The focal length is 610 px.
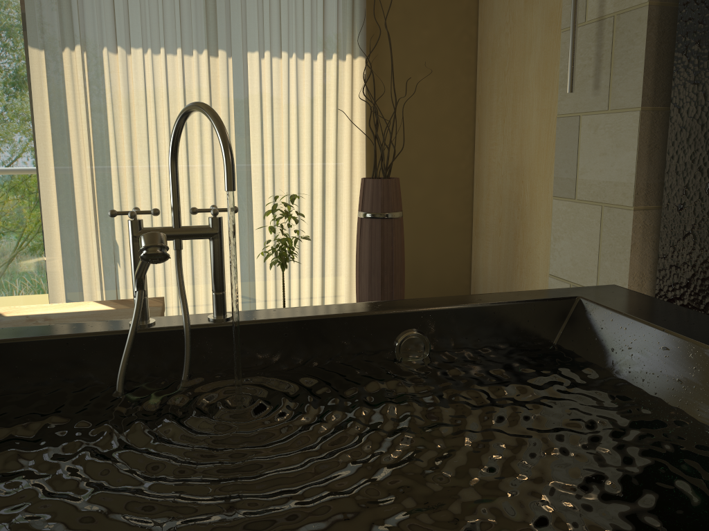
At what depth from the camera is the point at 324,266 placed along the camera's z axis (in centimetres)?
360

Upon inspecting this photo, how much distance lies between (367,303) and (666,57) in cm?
125

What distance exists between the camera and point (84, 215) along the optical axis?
10.6 feet

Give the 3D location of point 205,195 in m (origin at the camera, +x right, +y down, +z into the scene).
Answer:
(-0.82, -0.34, 3.38)

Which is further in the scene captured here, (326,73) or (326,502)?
(326,73)

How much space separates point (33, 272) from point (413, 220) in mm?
2191

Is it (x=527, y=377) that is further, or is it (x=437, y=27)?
(x=437, y=27)

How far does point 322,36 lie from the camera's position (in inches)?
134

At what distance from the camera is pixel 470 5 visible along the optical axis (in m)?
3.61

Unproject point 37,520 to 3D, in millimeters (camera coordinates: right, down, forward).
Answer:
(-421, 351, 815)

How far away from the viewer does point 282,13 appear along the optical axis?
3328mm

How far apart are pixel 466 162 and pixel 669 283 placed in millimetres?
2059

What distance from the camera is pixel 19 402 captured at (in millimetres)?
1193

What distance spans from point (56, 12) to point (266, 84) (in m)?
1.08

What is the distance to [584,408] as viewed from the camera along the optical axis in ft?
3.78

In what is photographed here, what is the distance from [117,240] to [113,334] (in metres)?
2.21

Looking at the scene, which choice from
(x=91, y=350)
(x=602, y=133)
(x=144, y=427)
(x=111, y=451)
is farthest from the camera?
(x=602, y=133)

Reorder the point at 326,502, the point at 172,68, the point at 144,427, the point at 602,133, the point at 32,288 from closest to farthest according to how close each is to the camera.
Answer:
1. the point at 326,502
2. the point at 144,427
3. the point at 602,133
4. the point at 172,68
5. the point at 32,288

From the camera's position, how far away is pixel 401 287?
9.73 feet

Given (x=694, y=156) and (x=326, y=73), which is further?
(x=326, y=73)

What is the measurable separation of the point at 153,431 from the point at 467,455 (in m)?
0.54

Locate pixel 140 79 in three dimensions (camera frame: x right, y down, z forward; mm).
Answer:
(-1119, -925, 3205)

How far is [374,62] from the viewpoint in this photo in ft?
11.6
